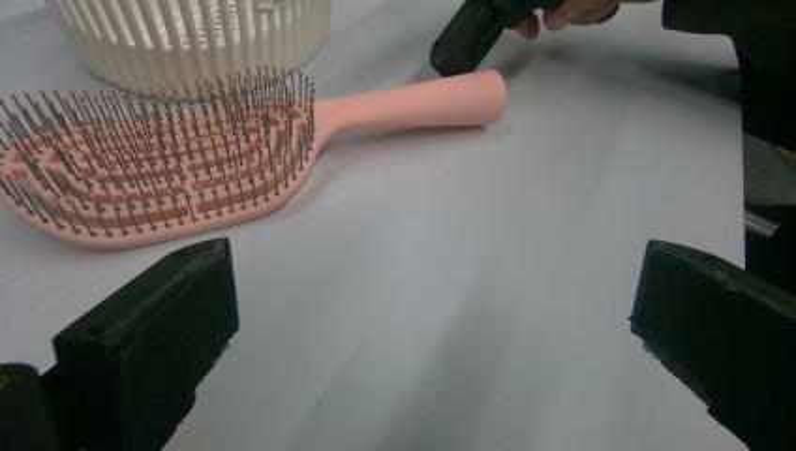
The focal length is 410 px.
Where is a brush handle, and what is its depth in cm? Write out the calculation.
Position in the image: (460, 100)
Opposite edges: (319, 125), (506, 94)
Size in pixels = sqrt((506 - 319)^2 + (125 - 94)^2) = 190 px
Actual size ≈ 10.1 cm
Distance = focal length * actual size / size in pixels = 410 * 10.1 / 190 = 21.8 cm
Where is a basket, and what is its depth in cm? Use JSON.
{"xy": [153, 44], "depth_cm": 18.5}
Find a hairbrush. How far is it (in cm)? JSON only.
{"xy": [136, 168], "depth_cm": 16.9}
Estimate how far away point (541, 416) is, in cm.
14.4
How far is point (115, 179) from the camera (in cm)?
16.4
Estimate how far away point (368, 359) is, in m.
0.148
